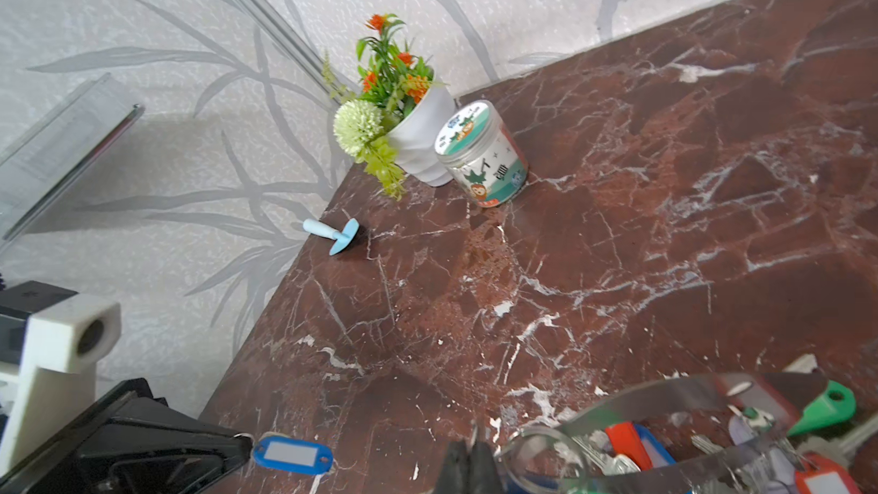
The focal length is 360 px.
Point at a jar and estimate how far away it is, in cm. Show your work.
Location: (474, 148)
Endpoints: (452, 116), (516, 193)
Size in pixels = √((516 - 452)² + (193 - 116)²) = 100 px
Physical size ≈ 11.4 cm
Distance = focal length · physical size / size in pixels = 360 · 11.4 / 100 = 41.0 cm
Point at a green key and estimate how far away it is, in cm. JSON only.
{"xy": [833, 407], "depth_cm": 18.8}
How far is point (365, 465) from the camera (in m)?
0.362
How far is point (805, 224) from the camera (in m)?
0.244
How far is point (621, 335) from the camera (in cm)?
27.9
